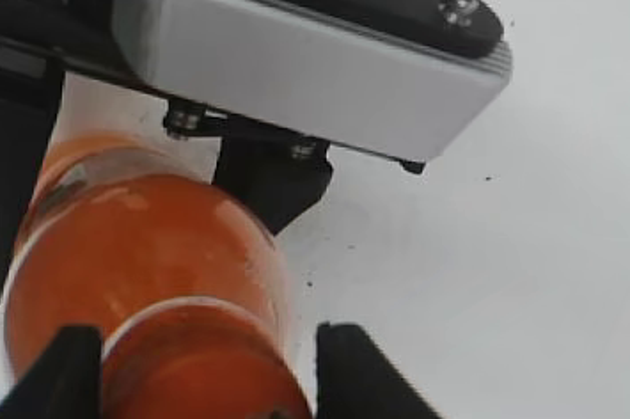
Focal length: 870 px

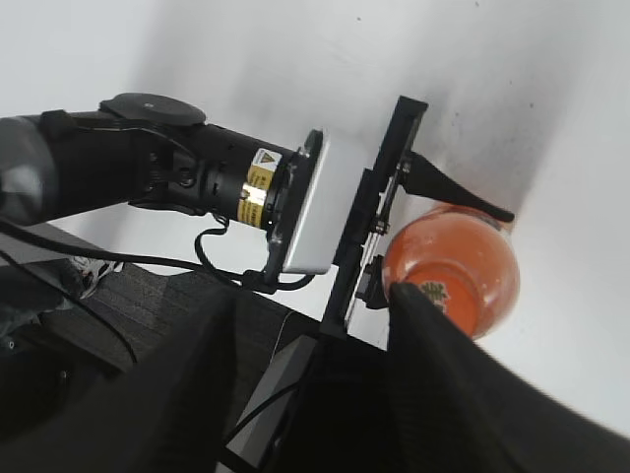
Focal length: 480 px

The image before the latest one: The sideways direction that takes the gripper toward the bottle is left.
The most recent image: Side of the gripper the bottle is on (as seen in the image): right
